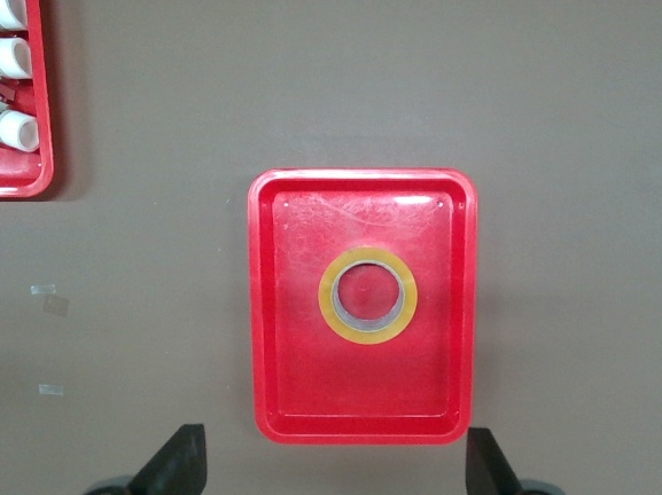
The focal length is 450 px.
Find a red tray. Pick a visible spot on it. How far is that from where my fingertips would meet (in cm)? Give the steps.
Where the fingertips would meet: pixel (340, 438), depth ≈ 16.4 cm
Red tray: pixel (363, 346), depth ≈ 56.1 cm
Forward = object depth − fingertip depth = 56.1 − 16.4 = 39.7 cm
Right of the fingertips ≈ 0.2 cm
Down from the fingertips ≈ 2.8 cm
Total distance = √(forward² + right² + down²) = √(39.7² + 0.2² + 2.8²) = 39.8 cm
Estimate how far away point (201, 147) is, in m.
0.53
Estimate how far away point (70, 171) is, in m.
0.54
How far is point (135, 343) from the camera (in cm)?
56.3
